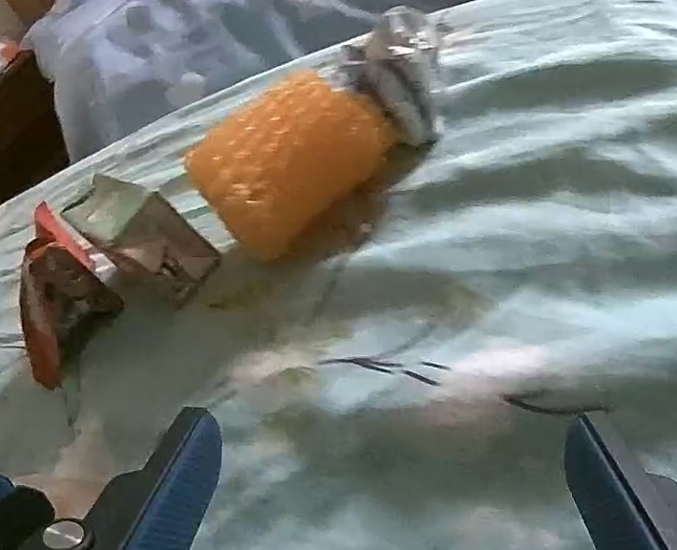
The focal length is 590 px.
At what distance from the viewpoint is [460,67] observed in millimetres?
236

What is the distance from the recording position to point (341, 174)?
20.0cm

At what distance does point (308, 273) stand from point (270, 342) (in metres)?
0.028

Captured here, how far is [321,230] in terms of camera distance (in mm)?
210

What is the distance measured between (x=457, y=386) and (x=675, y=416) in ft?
0.174

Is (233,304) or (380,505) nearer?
(380,505)

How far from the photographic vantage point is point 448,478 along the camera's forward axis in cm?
12.6

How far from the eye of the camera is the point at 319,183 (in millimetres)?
197

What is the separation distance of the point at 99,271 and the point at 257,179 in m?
0.135

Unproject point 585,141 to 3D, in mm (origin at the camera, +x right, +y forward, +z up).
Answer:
(77, 169, 42)

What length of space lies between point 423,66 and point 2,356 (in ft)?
0.859

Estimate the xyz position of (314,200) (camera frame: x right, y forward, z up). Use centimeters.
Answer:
(-0.8, 19.8, 2.5)

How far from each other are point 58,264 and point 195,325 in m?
0.074

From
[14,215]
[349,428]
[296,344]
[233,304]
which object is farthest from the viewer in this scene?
[14,215]

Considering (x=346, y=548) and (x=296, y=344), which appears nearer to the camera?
(x=346, y=548)

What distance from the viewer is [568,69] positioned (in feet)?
0.641

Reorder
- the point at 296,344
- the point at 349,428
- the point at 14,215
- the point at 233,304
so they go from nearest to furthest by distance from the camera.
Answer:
the point at 349,428 → the point at 296,344 → the point at 233,304 → the point at 14,215

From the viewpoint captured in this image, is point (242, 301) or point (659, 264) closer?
point (659, 264)

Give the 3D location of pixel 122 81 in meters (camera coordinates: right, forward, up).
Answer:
(-0.184, 0.452, 0.161)

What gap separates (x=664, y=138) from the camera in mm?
155

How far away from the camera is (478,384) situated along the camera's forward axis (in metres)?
0.137

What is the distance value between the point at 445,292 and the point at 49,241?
17.5cm

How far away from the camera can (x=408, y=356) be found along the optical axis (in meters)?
0.154
